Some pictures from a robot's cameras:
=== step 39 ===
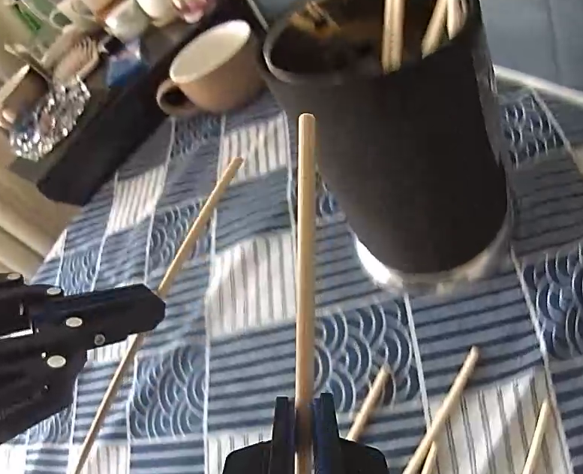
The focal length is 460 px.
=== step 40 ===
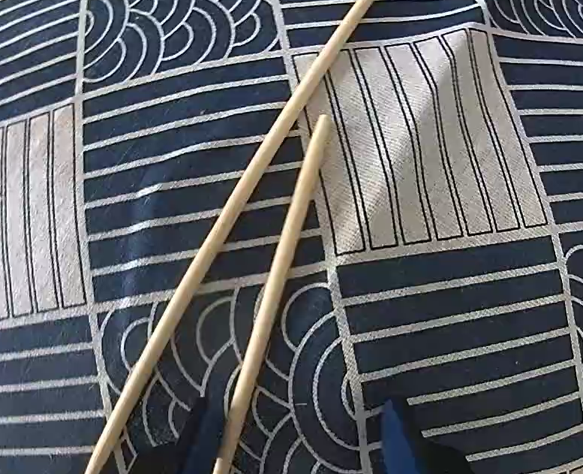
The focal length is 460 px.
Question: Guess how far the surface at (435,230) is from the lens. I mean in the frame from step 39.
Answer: 24.1 cm

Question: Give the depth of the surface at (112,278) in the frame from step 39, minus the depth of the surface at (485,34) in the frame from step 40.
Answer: 28.0 cm

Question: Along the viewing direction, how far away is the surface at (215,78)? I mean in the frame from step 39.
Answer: 44.4 cm

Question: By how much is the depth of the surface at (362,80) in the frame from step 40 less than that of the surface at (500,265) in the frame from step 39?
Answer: 12.5 cm

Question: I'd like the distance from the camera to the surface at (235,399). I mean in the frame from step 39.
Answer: 29.5 cm

